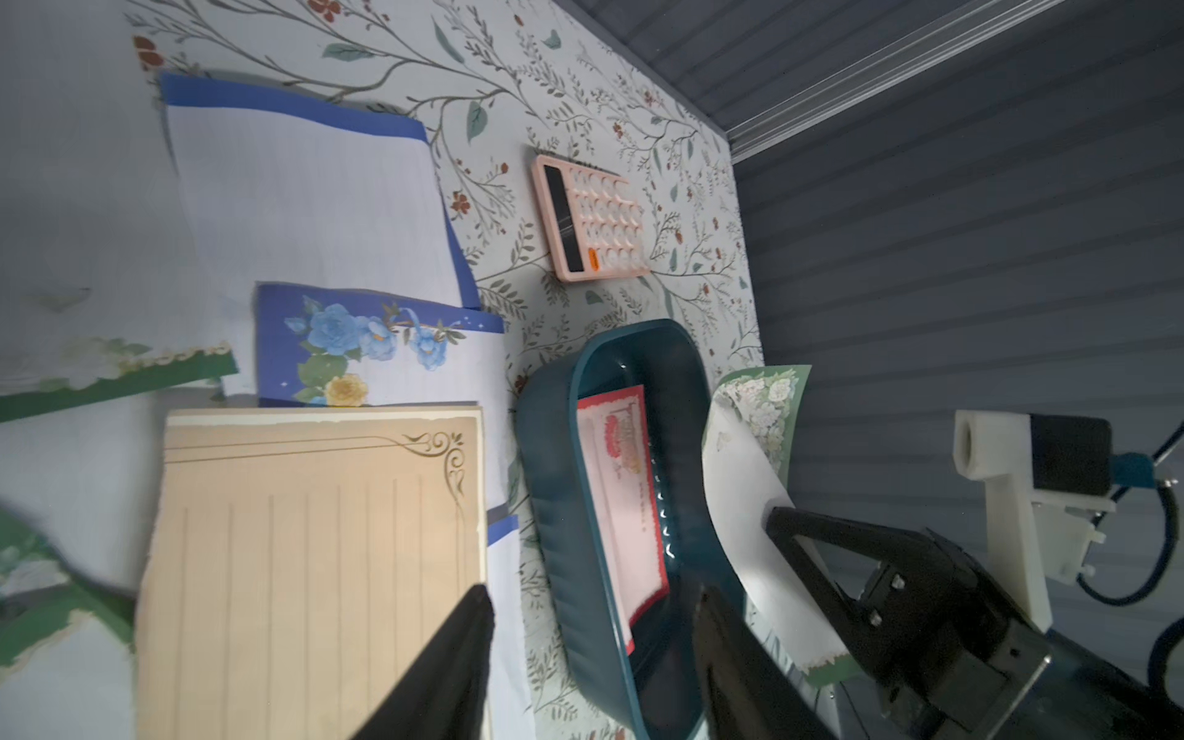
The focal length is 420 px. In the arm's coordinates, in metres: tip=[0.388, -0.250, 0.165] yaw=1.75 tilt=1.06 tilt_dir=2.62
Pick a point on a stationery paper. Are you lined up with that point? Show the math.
Stationery paper: pixel (318, 553)
Where the gripper would land, going straight down: (353, 549)
Gap right in the picture ≈ -0.013 m
Gap up in the picture ≈ -0.001 m
Picture right, in the arm's axes = (cos(yaw), sin(yaw)) = (cos(1.75), sin(1.75)) = (-0.178, 0.984)
Picture up, in the arm's axes = (-sin(yaw), cos(yaw)) = (-0.984, -0.178)
Move = gap right × picture right + gap up × picture up = -0.013 × (-0.178, 0.984) + (-0.001) × (-0.984, -0.178) = (0.003, -0.013) m
Target = tip + move = (0.388, -0.250) + (0.003, -0.013) = (0.391, -0.263) m
Length of the move = √(0.003² + (-0.013)²) = 0.013 m
Lined up (within 0.02 m)? 0.013 < 0.02, so yes
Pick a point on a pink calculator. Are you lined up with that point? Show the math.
Pink calculator: pixel (589, 209)
Where the gripper would land, going straight down: (353, 549)
Gap right in the picture ≈ 0.137 m
Gap up in the picture ≈ 0.225 m
Picture right, in the arm's axes = (cos(yaw), sin(yaw)) = (cos(1.75), sin(1.75)) = (-0.178, 0.984)
Picture up, in the arm's axes = (-sin(yaw), cos(yaw)) = (-0.984, -0.178)
Move = gap right × picture right + gap up × picture up = 0.137 × (-0.178, 0.984) + 0.225 × (-0.984, -0.178) = (-0.246, 0.095) m
Target = tip + move = (0.388, -0.250) + (-0.246, 0.095) = (0.142, -0.155) m
Length of the move = √((-0.246)² + 0.095²) = 0.264 m
Lined up (within 0.02 m)? 0.264 ≥ 0.02, so no
